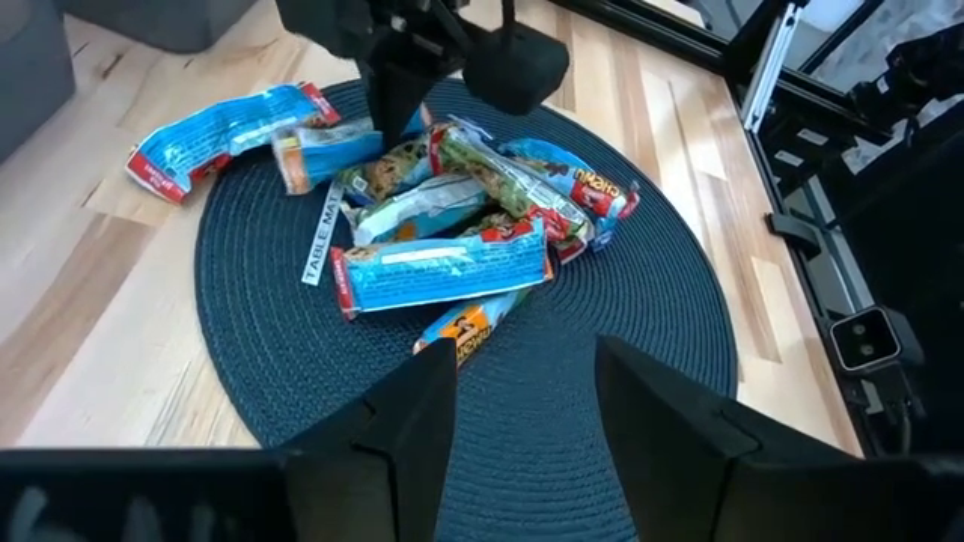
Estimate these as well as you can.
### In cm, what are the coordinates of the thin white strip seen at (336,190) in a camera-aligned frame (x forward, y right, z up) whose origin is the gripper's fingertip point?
(20.6, -10.7, 7.5)

